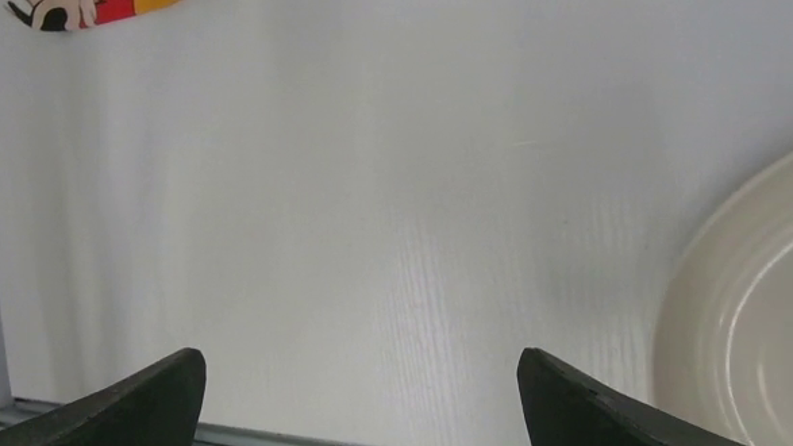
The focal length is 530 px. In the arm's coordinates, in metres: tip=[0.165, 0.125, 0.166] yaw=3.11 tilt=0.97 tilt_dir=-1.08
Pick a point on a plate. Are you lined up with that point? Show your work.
Plate: pixel (728, 358)
Spot straight below the gripper: (539, 305)
Gap right in the image ≈ 0.084 m
Gap up in the image ≈ -0.017 m
Image right, in the arm's axes = (cos(yaw), sin(yaw)) = (cos(3.11), sin(3.11)) = (-1.000, 0.032)
Image up, in the arm's axes = (-sin(yaw), cos(yaw)) = (-0.032, -1.000)
Move = gap right × image right + gap up × image up = 0.084 × (-1.000, 0.032) + (-0.017) × (-0.032, -1.000) = (-0.083, 0.020) m
New position = tip + move = (0.165, 0.125) + (-0.083, 0.020) = (0.082, 0.145) m
Distance to move = √((-0.083)² + 0.020²) = 0.085 m
Lined up (within 0.02 m)? 0.085 ≥ 0.02, so no
